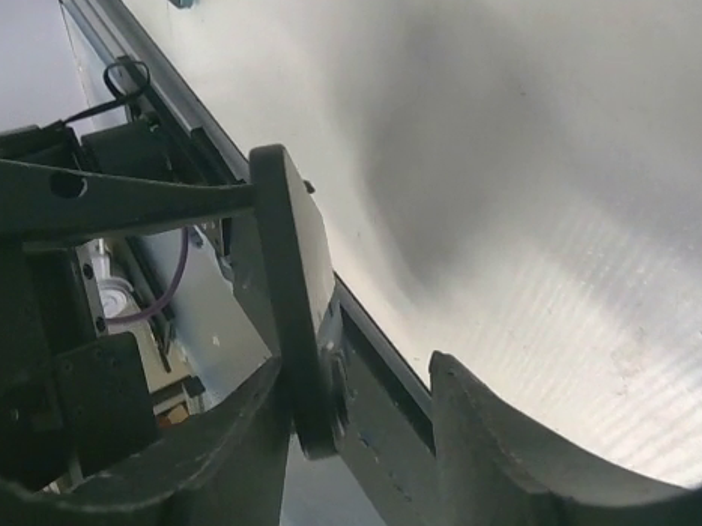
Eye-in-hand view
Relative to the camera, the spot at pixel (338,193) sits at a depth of 293 mm.
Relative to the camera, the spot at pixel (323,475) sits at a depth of 497 mm.
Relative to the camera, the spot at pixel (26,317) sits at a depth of 161 mm.
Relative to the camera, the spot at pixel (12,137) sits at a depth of 413 mm.
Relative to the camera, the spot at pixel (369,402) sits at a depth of 350 mm.
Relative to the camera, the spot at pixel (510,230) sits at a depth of 198 mm.
